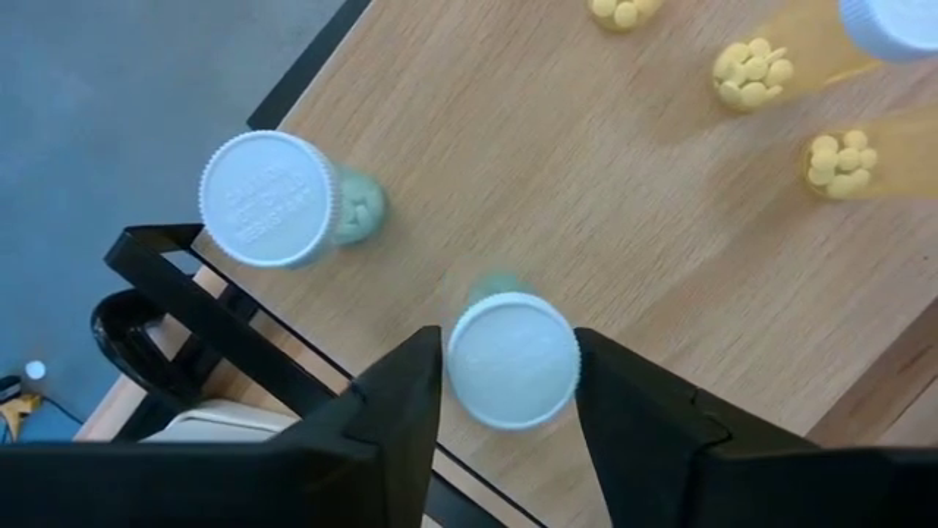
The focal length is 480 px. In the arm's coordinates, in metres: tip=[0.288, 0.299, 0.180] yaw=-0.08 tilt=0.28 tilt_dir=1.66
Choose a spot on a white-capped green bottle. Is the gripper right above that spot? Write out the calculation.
White-capped green bottle: at (513, 357)
Spot straight below the gripper: (515, 350)
Error right in the picture ≈ -0.001 m
Error up in the picture ≈ 0.004 m
Picture right, in the arm's axes = (cos(yaw), sin(yaw)) = (cos(-0.08), sin(-0.08)) = (0.997, -0.080)
Picture up, in the arm's axes = (-sin(yaw), cos(yaw)) = (0.080, 0.997)
Move = error right × picture right + error up × picture up = -0.001 × (0.997, -0.080) + 0.004 × (0.080, 0.997) = (-0.001, 0.004) m
Target = tip + move = (0.288, 0.299) + (-0.001, 0.004) = (0.287, 0.303) m
Distance to move = √((-0.001)² + 0.004²) = 0.004 m
Lined up (within 0.02 m)? 0.004 < 0.02, so yes
